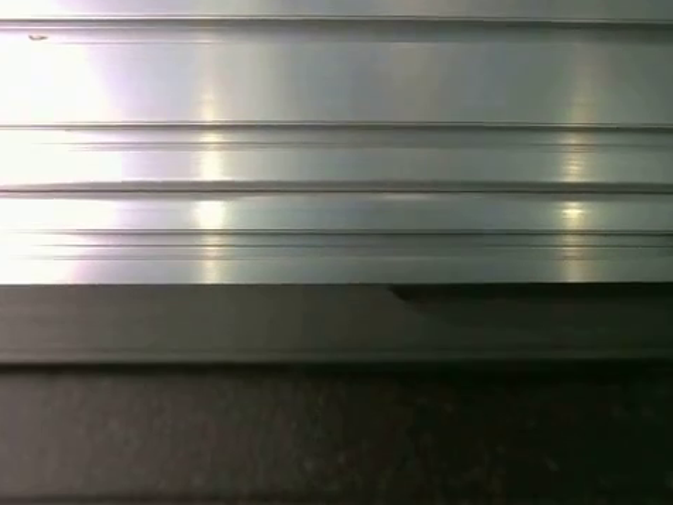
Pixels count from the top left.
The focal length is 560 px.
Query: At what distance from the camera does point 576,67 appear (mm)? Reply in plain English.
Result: The depth of point 576,67 is 219 millimetres.
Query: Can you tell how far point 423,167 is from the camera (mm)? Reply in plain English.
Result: Point 423,167 has a depth from the camera of 235 millimetres.
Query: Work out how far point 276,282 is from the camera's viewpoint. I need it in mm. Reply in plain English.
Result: Point 276,282 is at a depth of 235 millimetres.
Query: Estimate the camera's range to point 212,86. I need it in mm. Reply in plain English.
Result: Point 212,86 has a depth from the camera of 224 millimetres.
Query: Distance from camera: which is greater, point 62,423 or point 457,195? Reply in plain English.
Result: Of the two, point 62,423 and point 457,195, the farther is point 457,195.
